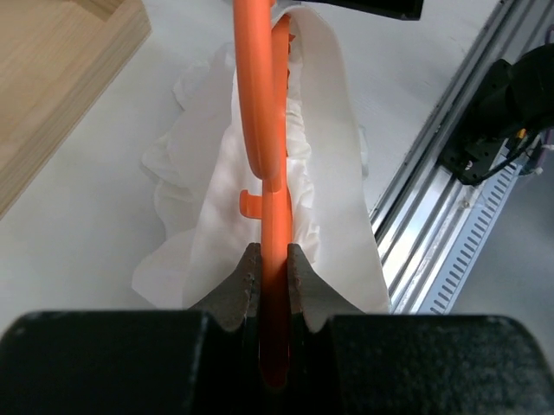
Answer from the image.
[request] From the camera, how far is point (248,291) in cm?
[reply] About 9.0 centimeters
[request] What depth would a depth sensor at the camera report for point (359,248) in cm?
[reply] About 21.2 centimeters
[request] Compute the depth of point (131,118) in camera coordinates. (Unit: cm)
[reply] About 39.9 centimeters
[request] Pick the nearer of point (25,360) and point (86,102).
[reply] Point (25,360)
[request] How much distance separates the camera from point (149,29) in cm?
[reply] About 41.3 centimeters
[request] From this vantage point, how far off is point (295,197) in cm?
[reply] About 18.0 centimeters
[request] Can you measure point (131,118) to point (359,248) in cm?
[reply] About 32.0 centimeters
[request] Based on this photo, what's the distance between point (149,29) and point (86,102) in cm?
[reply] About 11.9 centimeters
